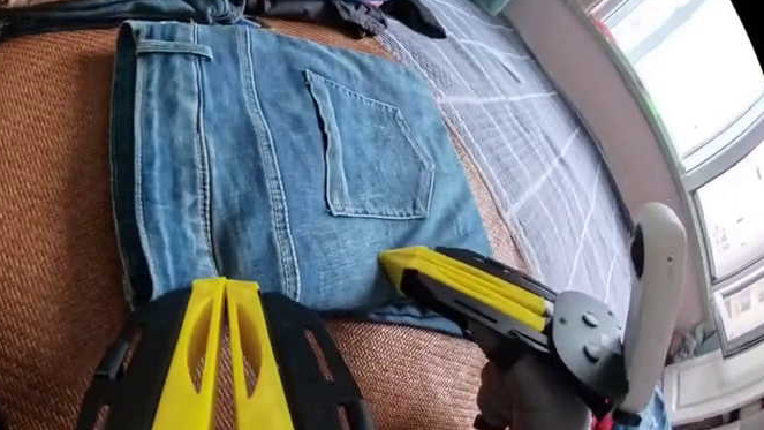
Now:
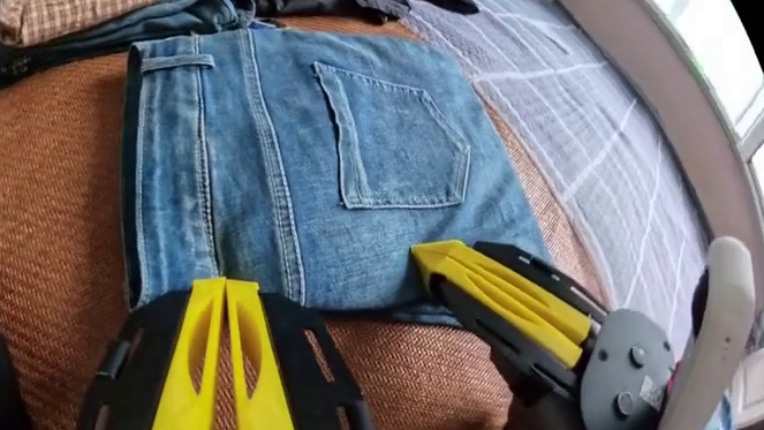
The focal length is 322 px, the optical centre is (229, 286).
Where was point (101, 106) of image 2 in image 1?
[83, 84]
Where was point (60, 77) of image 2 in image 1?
[38, 47]
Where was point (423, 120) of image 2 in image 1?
[395, 136]
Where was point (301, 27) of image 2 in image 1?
[286, 31]
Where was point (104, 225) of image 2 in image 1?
[87, 214]
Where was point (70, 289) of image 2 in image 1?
[50, 284]
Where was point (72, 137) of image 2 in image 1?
[50, 114]
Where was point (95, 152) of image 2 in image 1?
[76, 133]
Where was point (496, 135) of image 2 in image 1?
[456, 156]
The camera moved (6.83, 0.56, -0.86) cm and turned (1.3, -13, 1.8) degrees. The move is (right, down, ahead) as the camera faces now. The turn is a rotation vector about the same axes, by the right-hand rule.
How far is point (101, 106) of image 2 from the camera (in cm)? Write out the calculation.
Match in image 1: (83, 84)
Lens distortion: too large to triangulate
Depth by eye ≈ 39.7 cm
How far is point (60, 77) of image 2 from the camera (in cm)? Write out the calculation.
Match in image 1: (38, 47)
Lens distortion: too large to triangulate
Depth by eye ≈ 41.0 cm
